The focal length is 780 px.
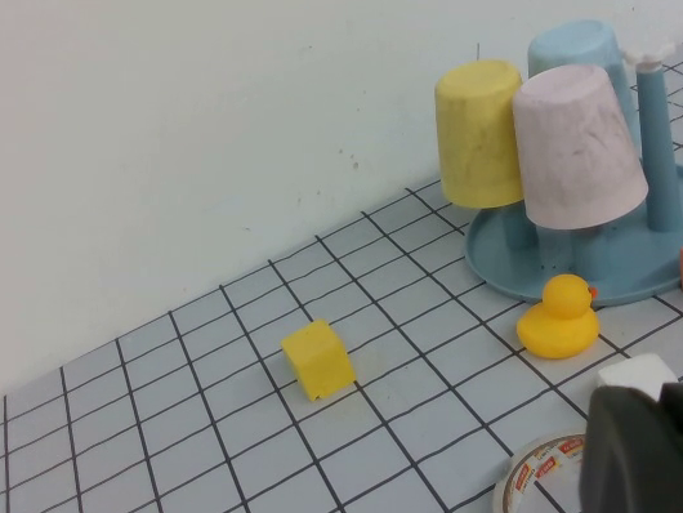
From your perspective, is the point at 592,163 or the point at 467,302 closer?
the point at 592,163

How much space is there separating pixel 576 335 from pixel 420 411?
0.346 feet

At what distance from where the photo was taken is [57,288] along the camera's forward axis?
627 millimetres

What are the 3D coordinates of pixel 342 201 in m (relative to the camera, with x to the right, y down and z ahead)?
(0.001, -0.050, 0.705)

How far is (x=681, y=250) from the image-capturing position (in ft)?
1.59

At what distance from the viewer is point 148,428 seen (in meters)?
0.55

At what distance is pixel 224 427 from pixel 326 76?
296mm

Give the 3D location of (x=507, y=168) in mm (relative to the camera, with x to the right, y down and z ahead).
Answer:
(110, -59, 518)

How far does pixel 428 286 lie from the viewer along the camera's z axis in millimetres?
592

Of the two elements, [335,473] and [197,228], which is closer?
[335,473]

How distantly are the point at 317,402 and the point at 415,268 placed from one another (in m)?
0.15

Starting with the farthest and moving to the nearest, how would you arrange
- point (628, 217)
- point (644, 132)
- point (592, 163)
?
point (628, 217), point (644, 132), point (592, 163)

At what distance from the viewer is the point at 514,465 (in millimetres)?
410

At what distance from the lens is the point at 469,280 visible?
22.97 inches

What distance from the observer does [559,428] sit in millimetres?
443

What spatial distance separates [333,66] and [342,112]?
0.135 ft

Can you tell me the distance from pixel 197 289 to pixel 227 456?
20.7cm

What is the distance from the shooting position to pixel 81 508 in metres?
0.51

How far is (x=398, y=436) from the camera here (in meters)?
0.47

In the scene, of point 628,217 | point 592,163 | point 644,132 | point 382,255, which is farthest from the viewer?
point 382,255

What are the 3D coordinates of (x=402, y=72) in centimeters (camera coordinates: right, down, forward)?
(5.3, -16.0, 67.7)

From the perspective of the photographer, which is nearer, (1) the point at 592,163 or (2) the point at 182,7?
(1) the point at 592,163

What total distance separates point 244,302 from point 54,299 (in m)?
0.15
